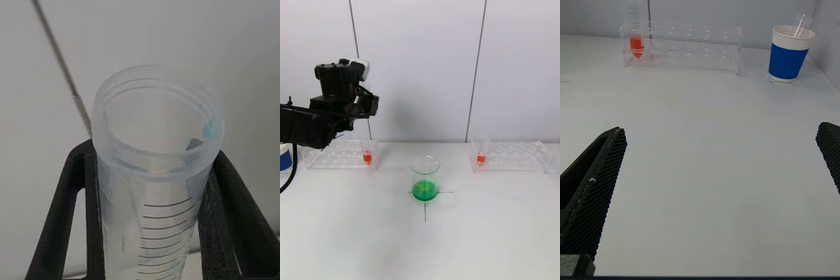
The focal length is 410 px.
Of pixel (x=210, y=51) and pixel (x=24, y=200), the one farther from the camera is pixel (x=24, y=200).
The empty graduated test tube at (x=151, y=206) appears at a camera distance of 10.8 cm.
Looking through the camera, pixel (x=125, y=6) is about 24.2 cm away.
